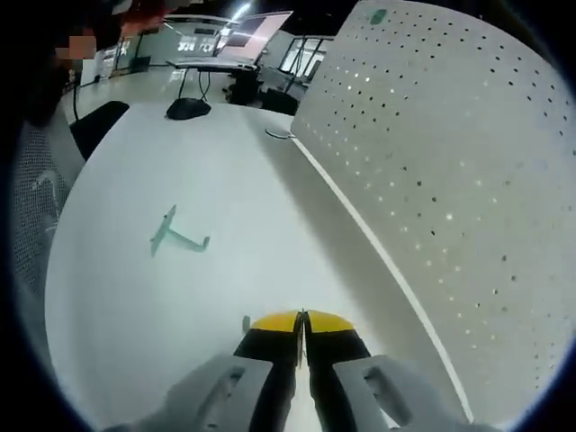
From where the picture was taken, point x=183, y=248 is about 5.2 inches away.
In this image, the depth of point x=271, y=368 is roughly 2.1 inches.
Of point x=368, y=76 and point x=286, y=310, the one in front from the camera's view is point x=286, y=310.
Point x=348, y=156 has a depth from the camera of 10.3 inches.
